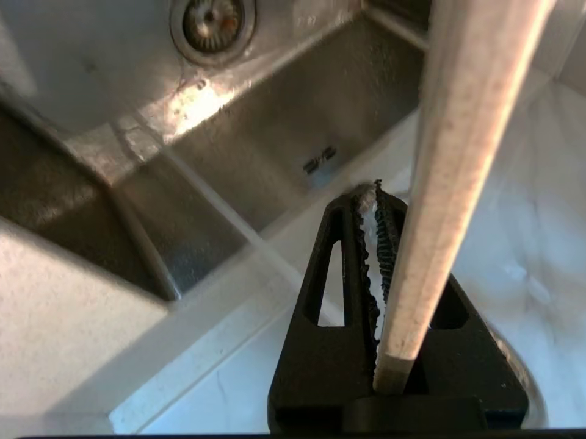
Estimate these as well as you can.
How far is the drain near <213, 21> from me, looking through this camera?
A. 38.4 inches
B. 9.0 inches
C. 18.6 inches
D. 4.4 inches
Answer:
C. 18.6 inches
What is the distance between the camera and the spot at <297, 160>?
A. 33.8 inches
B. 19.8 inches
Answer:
B. 19.8 inches
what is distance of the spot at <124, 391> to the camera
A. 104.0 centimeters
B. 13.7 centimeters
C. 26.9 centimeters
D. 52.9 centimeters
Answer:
D. 52.9 centimeters
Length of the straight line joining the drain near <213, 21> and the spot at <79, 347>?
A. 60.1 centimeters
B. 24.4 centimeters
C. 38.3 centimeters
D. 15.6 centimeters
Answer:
C. 38.3 centimeters
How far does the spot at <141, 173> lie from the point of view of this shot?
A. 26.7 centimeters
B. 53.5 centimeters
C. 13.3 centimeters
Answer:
B. 53.5 centimeters
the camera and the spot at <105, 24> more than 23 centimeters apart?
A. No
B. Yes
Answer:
B. Yes
